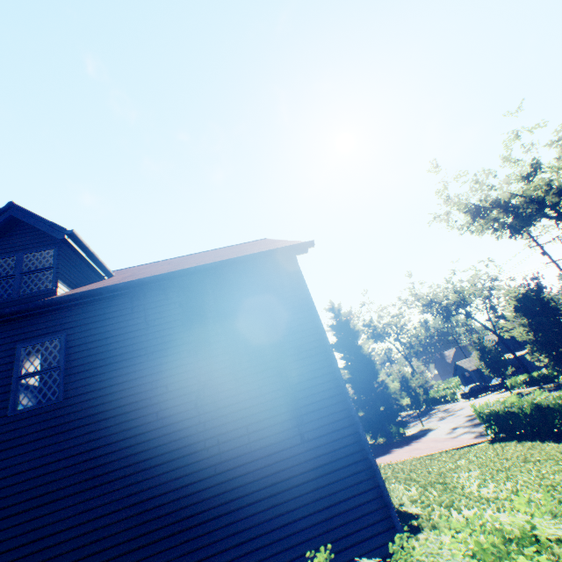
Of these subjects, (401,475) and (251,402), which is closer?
(251,402)

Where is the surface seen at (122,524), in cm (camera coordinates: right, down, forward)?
(-292, 449, 518)

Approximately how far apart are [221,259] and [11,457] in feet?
20.0

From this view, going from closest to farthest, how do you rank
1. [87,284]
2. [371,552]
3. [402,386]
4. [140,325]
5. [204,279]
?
[371,552]
[140,325]
[204,279]
[87,284]
[402,386]

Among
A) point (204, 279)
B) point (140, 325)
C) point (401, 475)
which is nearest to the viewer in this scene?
point (140, 325)

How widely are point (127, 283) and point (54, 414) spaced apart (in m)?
3.15

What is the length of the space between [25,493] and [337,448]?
6.08 meters

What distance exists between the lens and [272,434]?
6.02m

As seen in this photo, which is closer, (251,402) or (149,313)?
(251,402)

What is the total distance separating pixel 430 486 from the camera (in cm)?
799

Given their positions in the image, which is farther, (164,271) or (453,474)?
(453,474)

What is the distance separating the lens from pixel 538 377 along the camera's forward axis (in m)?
29.3

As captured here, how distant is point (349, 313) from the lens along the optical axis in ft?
100

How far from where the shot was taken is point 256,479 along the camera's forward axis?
5609 mm

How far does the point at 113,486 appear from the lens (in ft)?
17.9

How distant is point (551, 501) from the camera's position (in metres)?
3.16

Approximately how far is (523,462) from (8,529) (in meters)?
14.2

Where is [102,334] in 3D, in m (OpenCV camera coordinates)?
(-4.36, 1.30, 6.86)

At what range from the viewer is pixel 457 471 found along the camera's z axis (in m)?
9.67

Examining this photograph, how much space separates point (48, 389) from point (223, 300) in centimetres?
448

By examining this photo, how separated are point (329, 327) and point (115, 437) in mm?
26492

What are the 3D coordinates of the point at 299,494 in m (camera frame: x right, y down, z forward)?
(0.35, 4.21, 5.53)

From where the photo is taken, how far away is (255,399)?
633 centimetres
